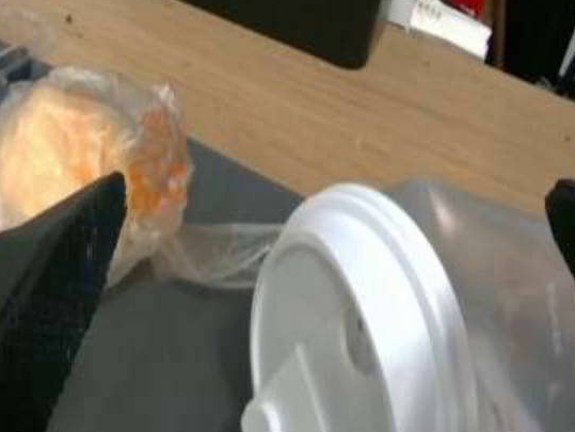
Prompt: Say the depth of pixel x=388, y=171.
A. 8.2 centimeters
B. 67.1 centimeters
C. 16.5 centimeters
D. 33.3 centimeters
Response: D

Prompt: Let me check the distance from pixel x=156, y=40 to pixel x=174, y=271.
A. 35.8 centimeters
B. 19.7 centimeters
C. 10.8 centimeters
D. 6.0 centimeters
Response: B

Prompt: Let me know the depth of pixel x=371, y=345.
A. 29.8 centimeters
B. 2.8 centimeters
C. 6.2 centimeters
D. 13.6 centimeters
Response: D

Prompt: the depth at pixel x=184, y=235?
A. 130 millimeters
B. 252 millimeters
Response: B

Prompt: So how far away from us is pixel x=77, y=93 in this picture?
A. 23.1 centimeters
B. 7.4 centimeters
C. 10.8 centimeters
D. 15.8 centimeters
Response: A

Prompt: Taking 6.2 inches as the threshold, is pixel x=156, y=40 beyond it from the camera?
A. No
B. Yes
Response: B

